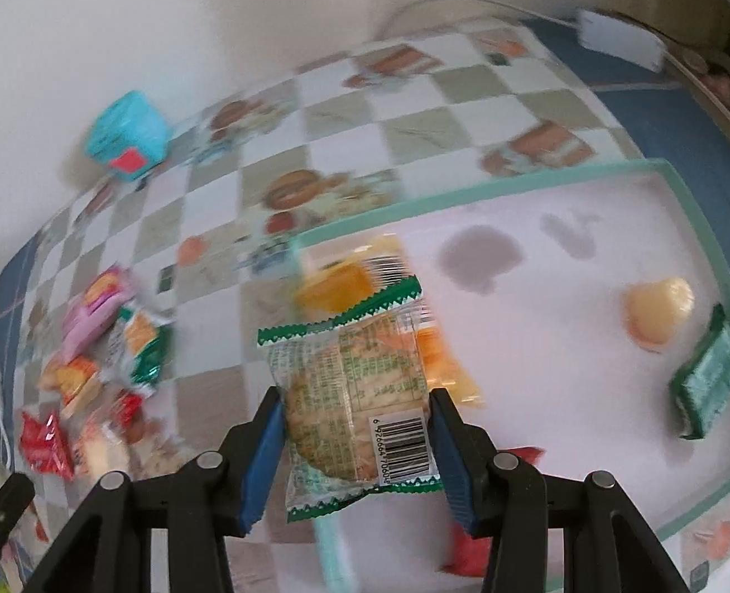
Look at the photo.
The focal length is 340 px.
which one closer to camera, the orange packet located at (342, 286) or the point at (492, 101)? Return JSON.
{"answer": "orange packet located at (342, 286)"}
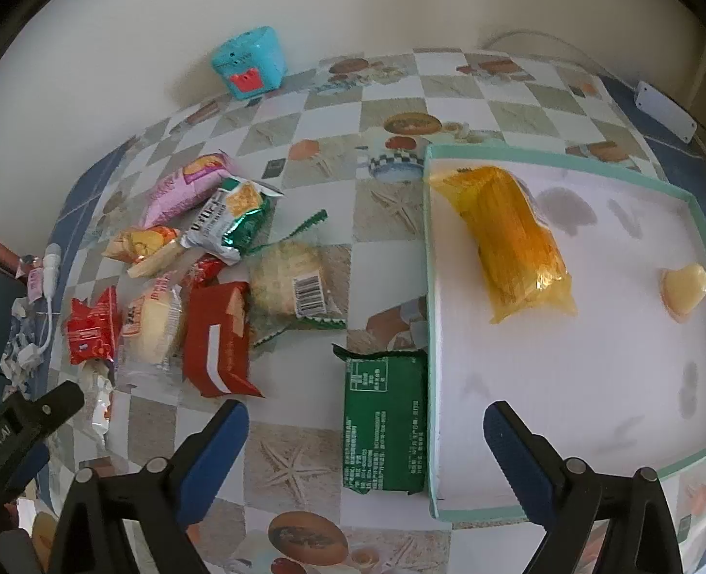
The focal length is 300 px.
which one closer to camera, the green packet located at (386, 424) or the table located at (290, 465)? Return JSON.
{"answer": "green packet"}
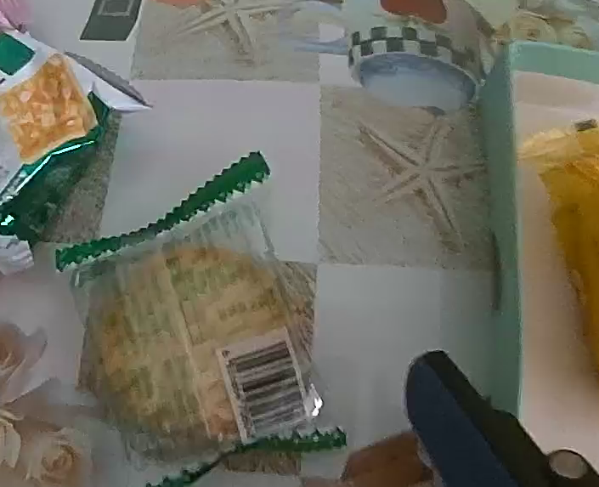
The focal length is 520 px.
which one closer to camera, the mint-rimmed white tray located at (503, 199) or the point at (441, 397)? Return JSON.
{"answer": "point at (441, 397)"}
